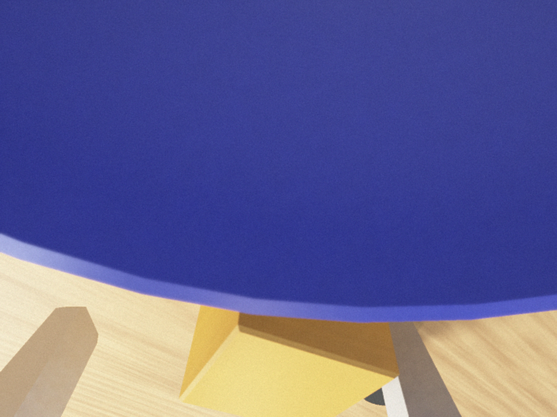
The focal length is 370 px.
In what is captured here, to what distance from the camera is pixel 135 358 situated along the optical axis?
0.467 ft

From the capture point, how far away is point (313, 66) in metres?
0.054

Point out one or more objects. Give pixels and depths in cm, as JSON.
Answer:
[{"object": "block", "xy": [285, 364], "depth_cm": 7.0}]

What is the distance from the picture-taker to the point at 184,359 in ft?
0.464

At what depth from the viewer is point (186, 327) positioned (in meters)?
0.127

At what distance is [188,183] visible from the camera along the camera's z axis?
1.86 inches

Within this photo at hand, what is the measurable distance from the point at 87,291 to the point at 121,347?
0.033 metres

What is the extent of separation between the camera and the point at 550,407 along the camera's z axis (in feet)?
0.514

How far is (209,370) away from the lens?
2.87 inches

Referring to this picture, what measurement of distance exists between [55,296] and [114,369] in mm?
48

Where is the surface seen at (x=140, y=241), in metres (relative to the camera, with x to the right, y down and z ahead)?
(-0.016, 0.004, 0.042)

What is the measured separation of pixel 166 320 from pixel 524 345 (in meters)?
0.123

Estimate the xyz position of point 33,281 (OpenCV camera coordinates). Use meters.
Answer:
(-0.076, 0.023, 0.113)

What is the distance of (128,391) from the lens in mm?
161

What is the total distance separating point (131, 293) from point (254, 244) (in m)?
0.085
